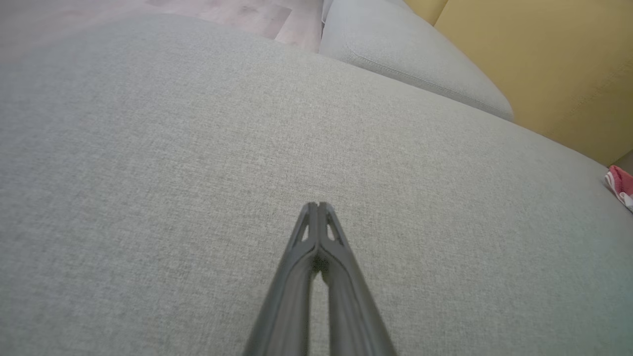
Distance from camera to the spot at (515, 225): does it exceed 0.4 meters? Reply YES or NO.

NO

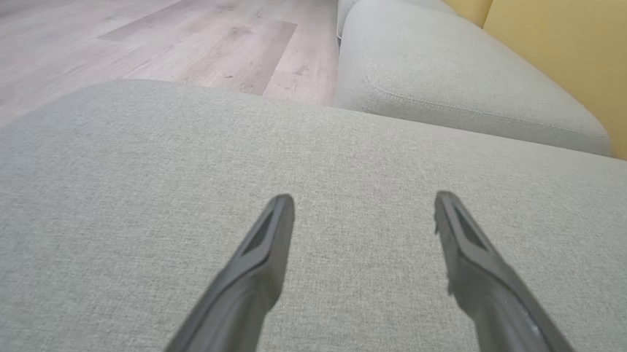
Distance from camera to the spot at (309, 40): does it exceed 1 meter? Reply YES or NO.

YES

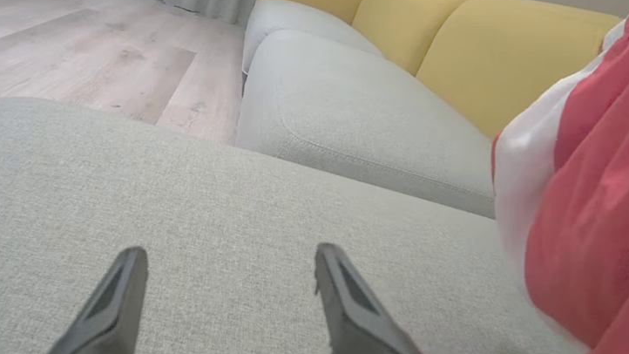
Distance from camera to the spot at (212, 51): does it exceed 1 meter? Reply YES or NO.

YES

